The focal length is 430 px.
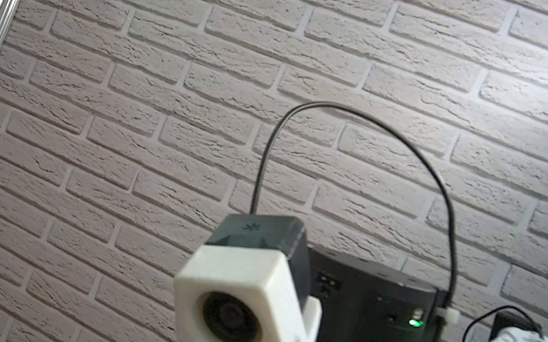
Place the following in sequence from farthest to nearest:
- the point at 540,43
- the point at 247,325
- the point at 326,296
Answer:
the point at 540,43, the point at 326,296, the point at 247,325

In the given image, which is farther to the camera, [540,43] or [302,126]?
[540,43]

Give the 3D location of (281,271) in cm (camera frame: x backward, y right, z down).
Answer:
(-13.7, 0.1, 2.9)

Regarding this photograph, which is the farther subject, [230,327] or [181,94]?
[181,94]

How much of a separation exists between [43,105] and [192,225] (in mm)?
337

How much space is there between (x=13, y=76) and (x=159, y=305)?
470 mm

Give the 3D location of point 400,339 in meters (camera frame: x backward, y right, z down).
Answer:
(-0.220, 0.053, 0.072)

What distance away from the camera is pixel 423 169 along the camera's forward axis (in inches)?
29.32

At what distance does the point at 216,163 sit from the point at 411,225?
30.1 cm

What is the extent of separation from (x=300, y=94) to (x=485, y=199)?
0.298 metres

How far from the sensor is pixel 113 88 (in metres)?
0.703

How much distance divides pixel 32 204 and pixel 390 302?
0.653 metres

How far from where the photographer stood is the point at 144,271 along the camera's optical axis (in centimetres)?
68.4

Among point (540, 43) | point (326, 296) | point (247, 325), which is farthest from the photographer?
point (540, 43)

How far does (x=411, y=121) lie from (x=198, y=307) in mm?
652

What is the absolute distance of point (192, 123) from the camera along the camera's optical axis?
712 mm

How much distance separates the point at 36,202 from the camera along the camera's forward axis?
0.673 m

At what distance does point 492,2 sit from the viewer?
77.8 centimetres

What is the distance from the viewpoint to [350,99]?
74.1 cm

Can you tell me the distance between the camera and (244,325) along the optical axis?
141 mm

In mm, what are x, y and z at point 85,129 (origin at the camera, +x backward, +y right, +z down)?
(-692, -325, -68)

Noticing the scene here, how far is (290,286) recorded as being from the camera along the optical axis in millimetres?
142

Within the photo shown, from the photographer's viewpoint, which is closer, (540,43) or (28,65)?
(28,65)
